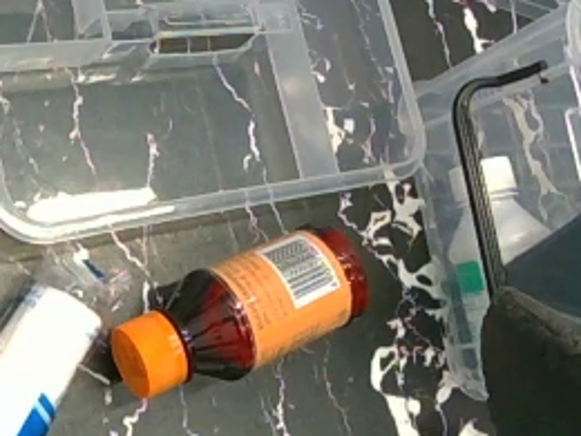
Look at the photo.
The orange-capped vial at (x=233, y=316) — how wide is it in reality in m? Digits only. 0.040
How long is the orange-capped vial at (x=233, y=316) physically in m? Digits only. 0.103
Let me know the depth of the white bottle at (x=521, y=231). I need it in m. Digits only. 0.356
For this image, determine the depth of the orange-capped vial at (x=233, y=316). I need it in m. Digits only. 0.317
